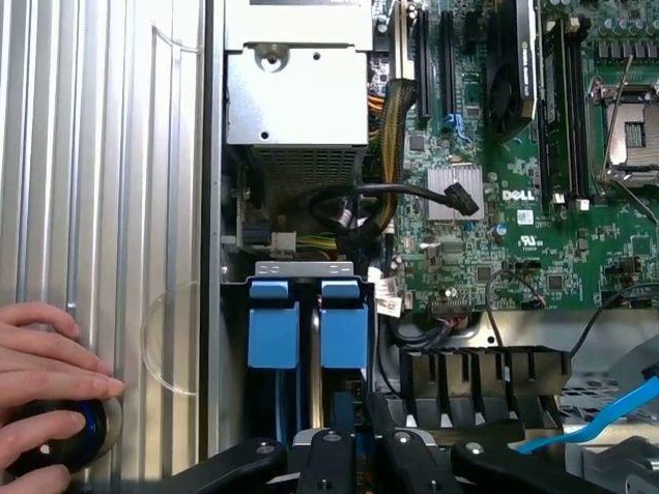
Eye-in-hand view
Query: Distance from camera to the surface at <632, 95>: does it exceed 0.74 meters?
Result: No.
